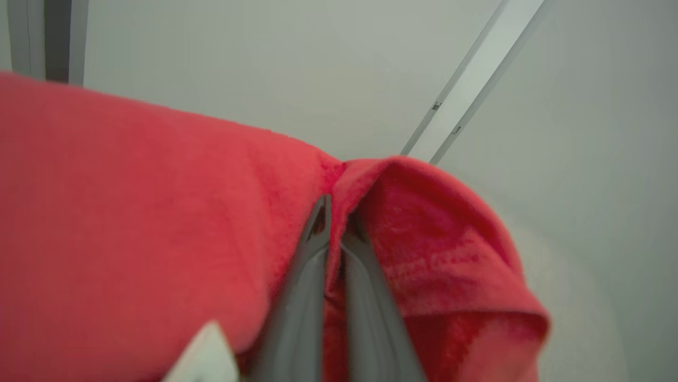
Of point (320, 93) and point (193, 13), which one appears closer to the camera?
point (193, 13)

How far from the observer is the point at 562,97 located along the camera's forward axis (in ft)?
2.166

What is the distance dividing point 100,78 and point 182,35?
0.143 metres

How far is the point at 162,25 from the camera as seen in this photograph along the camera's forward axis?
1.281ft

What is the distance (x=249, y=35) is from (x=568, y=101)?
79.6cm

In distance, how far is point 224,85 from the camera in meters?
0.515

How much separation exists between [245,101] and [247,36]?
132 millimetres

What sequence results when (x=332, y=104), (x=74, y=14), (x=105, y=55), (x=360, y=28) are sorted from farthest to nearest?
(x=332, y=104), (x=360, y=28), (x=105, y=55), (x=74, y=14)

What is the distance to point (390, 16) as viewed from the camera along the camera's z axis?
60.4 centimetres

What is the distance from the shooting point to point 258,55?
51.3 centimetres

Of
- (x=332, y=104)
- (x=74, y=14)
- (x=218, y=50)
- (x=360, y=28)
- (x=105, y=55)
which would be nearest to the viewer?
(x=74, y=14)

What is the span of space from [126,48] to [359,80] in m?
0.513

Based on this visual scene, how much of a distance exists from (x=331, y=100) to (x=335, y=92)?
0.024 m

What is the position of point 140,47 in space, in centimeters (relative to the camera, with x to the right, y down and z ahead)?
(-30.7, -22.3, 39.3)

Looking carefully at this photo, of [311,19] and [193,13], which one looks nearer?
[193,13]

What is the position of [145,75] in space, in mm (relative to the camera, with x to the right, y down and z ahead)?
(-319, -192, 422)

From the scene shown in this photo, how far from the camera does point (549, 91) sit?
678 mm

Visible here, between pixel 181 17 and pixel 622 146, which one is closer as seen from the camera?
pixel 181 17

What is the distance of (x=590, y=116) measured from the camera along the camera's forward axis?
623mm

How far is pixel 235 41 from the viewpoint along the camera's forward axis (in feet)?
1.544

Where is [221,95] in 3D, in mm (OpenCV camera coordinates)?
(-234, -192, 526)

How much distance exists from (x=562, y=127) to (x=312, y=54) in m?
0.676

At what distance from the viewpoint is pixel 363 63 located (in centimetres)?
68.0
